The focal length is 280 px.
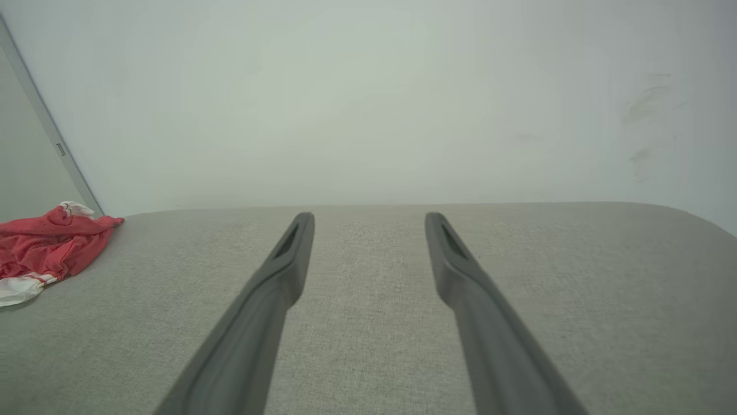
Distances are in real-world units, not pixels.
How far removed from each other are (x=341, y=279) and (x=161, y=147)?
28.64 inches

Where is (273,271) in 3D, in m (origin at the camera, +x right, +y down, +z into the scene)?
(-0.027, 0.020, 0.081)

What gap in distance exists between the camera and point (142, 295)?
12.91 inches

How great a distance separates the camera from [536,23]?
467 millimetres

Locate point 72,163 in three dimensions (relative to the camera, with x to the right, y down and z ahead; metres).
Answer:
(-0.920, -0.123, 0.838)

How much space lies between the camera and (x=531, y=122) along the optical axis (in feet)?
1.75

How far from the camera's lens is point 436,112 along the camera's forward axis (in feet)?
1.84

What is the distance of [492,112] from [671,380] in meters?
0.47

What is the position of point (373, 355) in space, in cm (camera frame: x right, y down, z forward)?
(0.6, 12.4, 22.7)

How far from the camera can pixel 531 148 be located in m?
0.55

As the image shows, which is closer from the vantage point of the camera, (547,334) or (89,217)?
(547,334)

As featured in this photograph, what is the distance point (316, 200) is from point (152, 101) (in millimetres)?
483

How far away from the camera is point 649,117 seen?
0.48 meters

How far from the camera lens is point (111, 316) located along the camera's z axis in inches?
11.95

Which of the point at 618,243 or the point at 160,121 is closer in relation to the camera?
the point at 618,243

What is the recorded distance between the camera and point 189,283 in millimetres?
337

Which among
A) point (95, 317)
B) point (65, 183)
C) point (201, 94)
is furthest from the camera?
point (65, 183)

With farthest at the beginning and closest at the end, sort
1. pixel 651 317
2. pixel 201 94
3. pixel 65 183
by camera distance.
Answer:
pixel 65 183 > pixel 201 94 > pixel 651 317

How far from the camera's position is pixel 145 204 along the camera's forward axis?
86.1cm

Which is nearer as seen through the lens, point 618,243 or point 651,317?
point 651,317

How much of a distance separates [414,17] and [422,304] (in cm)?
49.3

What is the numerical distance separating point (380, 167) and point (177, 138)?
544mm

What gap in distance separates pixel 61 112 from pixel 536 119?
1246 millimetres
